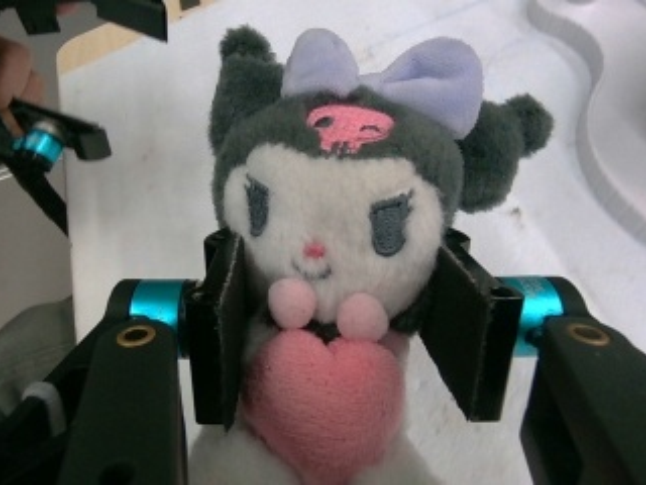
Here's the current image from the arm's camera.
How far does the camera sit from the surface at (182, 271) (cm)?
Approximately 26.0 cm.
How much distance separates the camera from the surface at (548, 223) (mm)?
241 mm.
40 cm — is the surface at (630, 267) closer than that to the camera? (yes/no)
Yes
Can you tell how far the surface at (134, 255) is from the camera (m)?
0.271 m from the camera.
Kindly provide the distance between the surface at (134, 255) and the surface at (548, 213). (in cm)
Roughly 24.2 cm in a straight line.
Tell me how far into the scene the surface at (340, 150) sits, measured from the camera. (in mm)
The depth is 81 mm.
